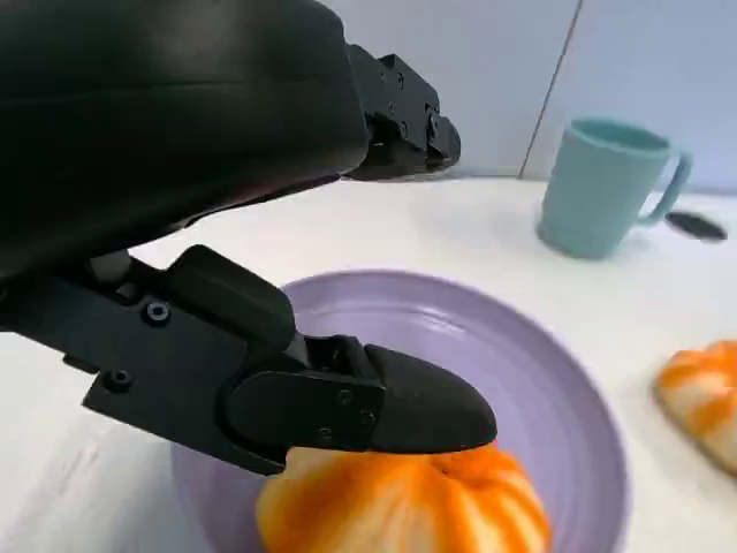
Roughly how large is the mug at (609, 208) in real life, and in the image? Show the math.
Actual size ≈ 10.4 cm
Opposite edges: (594, 258), (635, 126)
Size in the image = √((635 - 594)² + (258 - 126)²) = 138 px
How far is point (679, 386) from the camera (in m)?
0.241
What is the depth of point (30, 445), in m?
0.199
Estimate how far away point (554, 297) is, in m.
0.319
